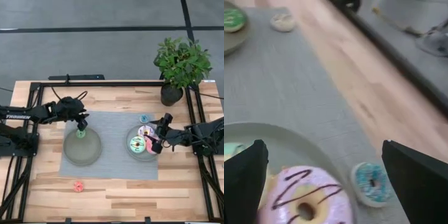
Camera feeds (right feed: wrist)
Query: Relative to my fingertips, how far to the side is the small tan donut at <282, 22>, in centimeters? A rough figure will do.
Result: 6 left
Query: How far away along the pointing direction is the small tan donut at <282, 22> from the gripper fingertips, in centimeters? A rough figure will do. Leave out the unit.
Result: 34
